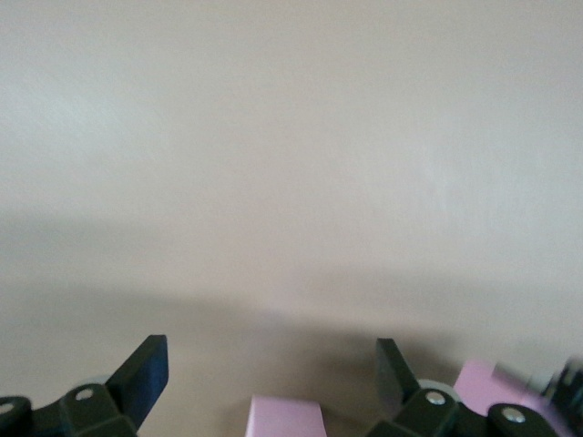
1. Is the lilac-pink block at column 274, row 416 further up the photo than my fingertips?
No.
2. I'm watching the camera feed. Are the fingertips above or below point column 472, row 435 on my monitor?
Above.
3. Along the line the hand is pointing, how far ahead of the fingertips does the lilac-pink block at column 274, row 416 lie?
11.3 centimeters.
